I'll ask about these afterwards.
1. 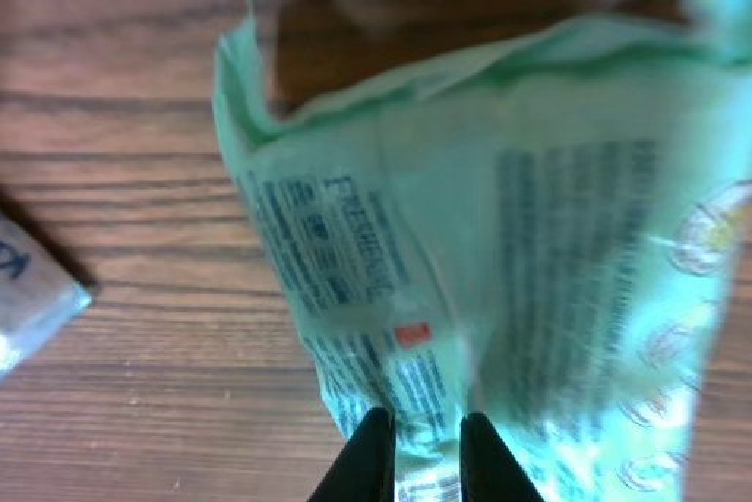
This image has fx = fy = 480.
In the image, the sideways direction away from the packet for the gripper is left.
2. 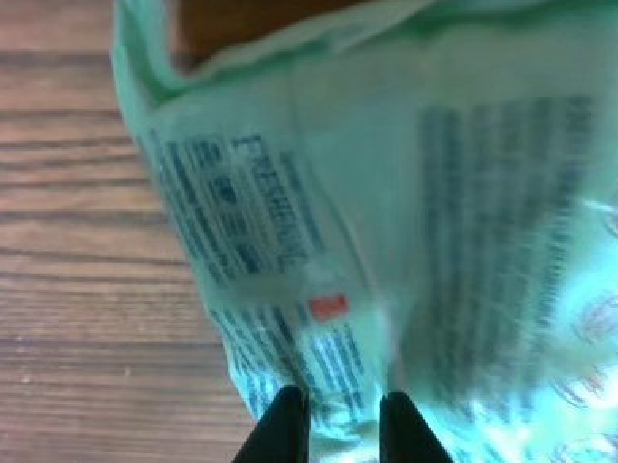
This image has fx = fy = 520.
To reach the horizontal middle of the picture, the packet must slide left.
